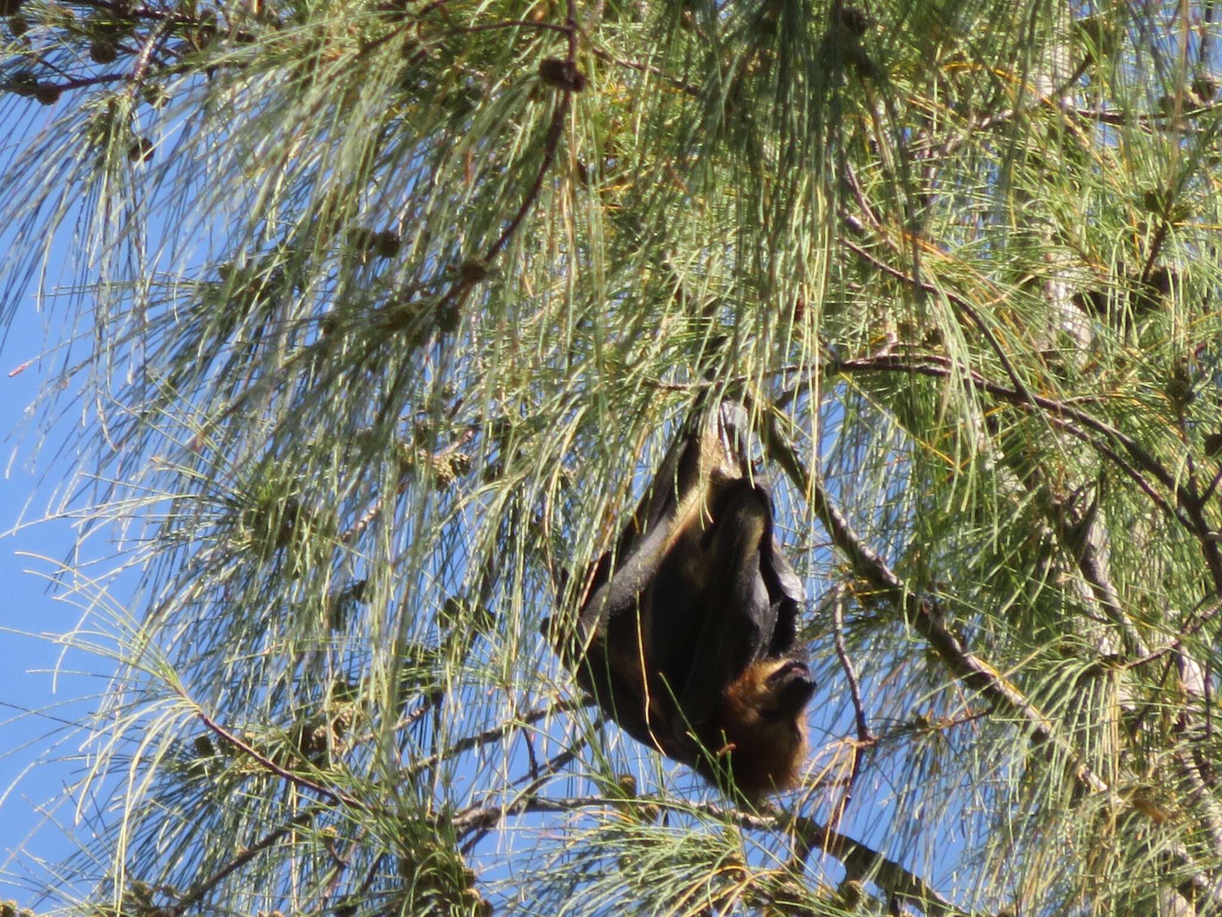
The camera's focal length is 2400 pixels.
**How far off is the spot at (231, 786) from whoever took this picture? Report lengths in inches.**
about 57.2in

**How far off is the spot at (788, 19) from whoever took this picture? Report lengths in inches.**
about 44.4in

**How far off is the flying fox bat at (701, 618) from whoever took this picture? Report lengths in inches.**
about 61.0in

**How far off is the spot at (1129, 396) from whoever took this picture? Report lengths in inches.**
about 55.0in

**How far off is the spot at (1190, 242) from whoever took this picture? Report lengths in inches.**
about 60.1in

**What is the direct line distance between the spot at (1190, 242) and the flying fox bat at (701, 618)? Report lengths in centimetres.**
about 39.2cm

